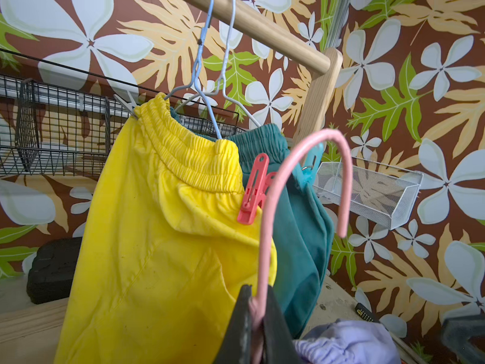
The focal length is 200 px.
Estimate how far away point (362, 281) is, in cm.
71.4
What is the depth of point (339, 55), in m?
0.356
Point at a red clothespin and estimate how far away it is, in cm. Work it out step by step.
Location: (259, 180)
Opposite edges: (247, 224), (268, 156)
Size in the image = √((268 - 247)² + (224 - 156)²) = 71 px
Real size ≈ 5.3 cm
Distance from the camera = focal length · real size / size in the image = 200 · 5.3 / 71 = 14.9 cm
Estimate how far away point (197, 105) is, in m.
0.586
